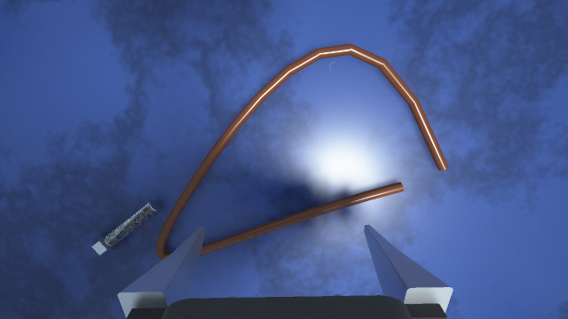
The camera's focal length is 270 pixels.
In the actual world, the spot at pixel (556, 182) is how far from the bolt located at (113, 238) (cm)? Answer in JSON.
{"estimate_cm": 27.5}

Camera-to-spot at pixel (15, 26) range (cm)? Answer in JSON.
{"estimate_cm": 15.7}

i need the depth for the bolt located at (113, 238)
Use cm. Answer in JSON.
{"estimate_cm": 16.8}

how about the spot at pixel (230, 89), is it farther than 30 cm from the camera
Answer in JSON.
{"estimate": false}

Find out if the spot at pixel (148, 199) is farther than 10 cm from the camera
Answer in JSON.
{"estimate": true}

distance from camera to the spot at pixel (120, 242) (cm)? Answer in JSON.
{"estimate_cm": 17.9}

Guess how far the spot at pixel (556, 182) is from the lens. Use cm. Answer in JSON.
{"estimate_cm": 16.4}

